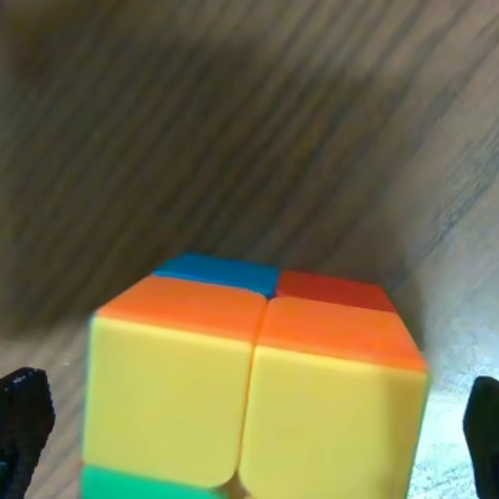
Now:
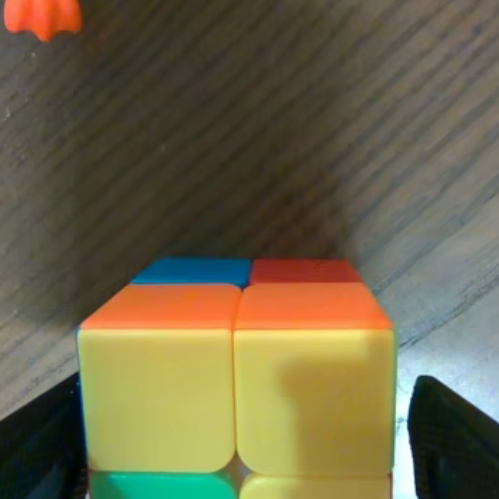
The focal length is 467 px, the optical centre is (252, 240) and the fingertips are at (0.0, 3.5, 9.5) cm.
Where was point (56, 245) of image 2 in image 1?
[16, 251]
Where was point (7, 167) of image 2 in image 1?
out of view
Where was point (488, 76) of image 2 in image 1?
out of view
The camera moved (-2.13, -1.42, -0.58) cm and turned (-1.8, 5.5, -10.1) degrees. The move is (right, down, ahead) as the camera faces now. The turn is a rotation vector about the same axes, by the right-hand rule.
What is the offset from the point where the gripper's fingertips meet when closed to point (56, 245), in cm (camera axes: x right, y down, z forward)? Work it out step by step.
Same point in image 1: (16, 251)
Lens distortion: small
With the camera's turn undone = (16, 251) rotated by (1.8, -5.5, 10.1) degrees = (-40, 189)
Disparity in x = -40 − 56 = -96 px
Pixels from centre = -40 − 252 = -292 px
Depth = (focal length × move right − pixels from centre × move ahead) ÷ disparity = (467 × (-2.13) − (-292) × (-0.58)) ÷ (-96) = (-994.71 − 169.36) ÷ (-96) = -1164.07 ÷ (-96) = 12.1 cm
Right of the camera = (x − centre x) × depth ÷ focal length = (56 − 252) × 12.1 ÷ 467 = -5.1 cm
Down from the camera = (y − centre y) × depth ÷ focal length = (245 − 240) × 12.1 ÷ 467 = 0.1 cm
Offset = (right, down, depth) − fingertips = (-5.1, 0.1, 12.1) − (0.0, 3.5, 9.5) = (-5.1, -3.4, 2.6) cm
Would the fingertips close on that exact spot? no
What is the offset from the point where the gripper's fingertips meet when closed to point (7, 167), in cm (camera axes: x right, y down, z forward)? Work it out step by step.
Same point in image 1: out of view, so can't triangulate
Depth by eye ≈ 11.8 cm
Right of the camera = (x − centre x) × depth ÷ focal length = (7 − 252) × 11.8 ÷ 467 = -6.2 cm
Down from the camera = (y − centre y) × depth ÷ focal length = (167 − 240) × 11.8 ÷ 467 = -1.8 cm
Offset = (right, down, depth) − fingertips = (-6.2, -1.8, 11.8) − (0.0, 3.5, 9.5) = (-6.2, -5.3, 2.3) cm
Would the fingertips close on that exact spot? no
